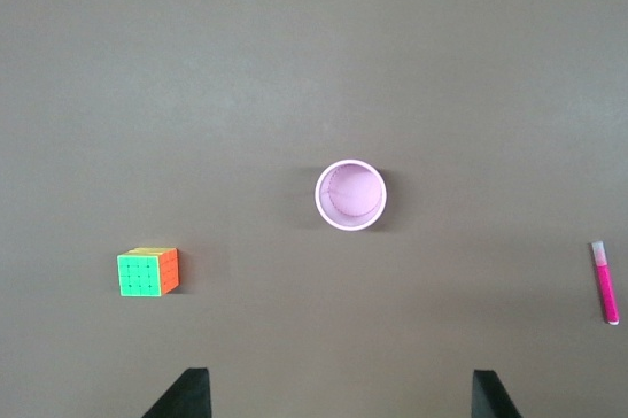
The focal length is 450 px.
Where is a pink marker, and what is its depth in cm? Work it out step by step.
Position in the image: (599, 254)
Edge pixels: (597, 241), (614, 324)
Apparent size = sqrt((614 - 597)^2 + (324 - 241)^2) = 85 px
Real size: about 13.1 cm
Distance from the camera = focal length * real size / apparent size = 450 * 13.1 / 85 = 69.4 cm
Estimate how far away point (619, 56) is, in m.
0.617
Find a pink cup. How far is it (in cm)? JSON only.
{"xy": [349, 190], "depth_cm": 64.9}
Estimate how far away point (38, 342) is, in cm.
70.8
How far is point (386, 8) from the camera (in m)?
0.615
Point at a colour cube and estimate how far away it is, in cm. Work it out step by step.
Position in the image: (148, 270)
Edge pixels: (148, 248), (148, 295)
Apparent size = 295 - 248 = 47 px
Real size: about 6.8 cm
Distance from the camera = focal length * real size / apparent size = 450 * 6.8 / 47 = 65.1 cm
